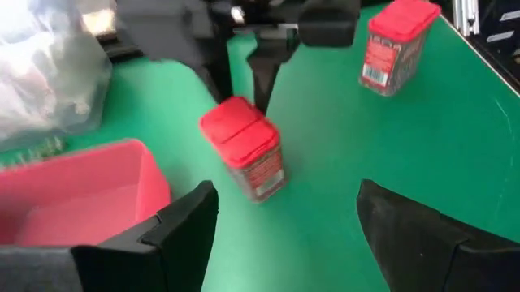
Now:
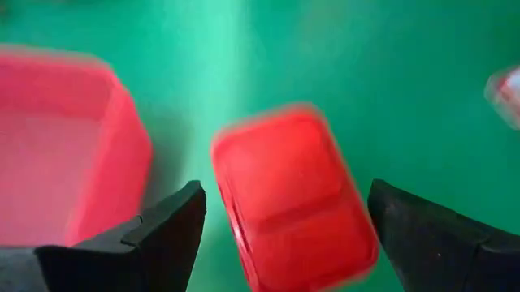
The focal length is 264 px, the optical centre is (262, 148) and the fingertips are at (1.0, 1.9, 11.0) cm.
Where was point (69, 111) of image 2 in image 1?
[117, 185]
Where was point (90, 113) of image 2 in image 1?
[129, 179]
